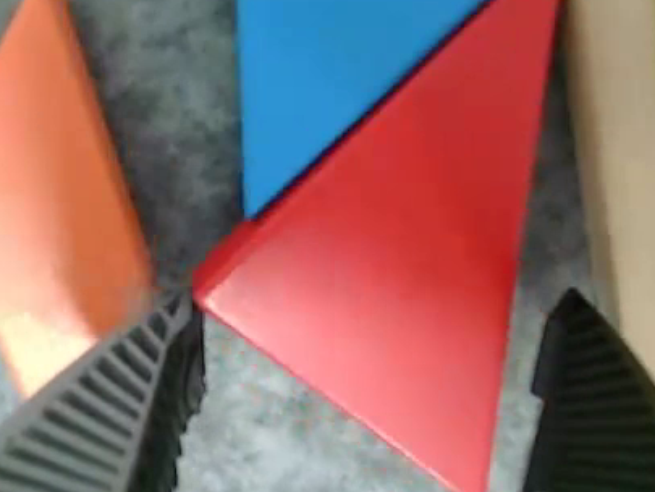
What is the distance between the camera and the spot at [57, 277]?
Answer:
Its depth is about 0.134m.
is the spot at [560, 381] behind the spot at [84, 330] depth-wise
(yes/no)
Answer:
no
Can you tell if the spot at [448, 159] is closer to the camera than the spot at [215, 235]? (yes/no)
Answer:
yes
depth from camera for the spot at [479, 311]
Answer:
The camera is 0.137m from the spot at [479, 311].
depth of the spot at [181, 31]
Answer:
0.125m from the camera.
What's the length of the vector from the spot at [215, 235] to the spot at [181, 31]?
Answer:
My estimate is 0.042m.
